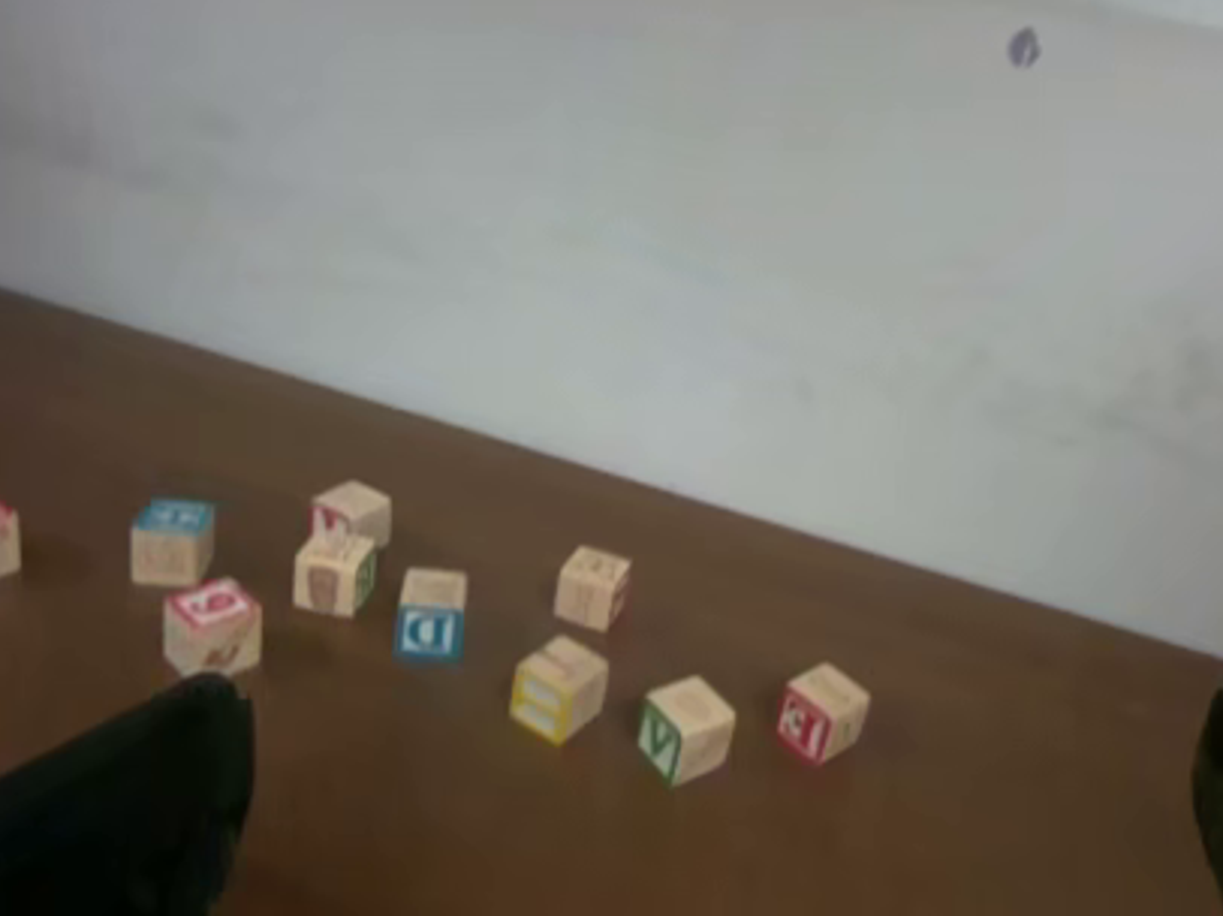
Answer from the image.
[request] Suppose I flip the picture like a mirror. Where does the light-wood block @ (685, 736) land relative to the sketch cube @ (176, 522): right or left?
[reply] left
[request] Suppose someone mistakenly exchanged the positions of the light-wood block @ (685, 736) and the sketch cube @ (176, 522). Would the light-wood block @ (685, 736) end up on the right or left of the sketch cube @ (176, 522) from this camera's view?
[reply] left
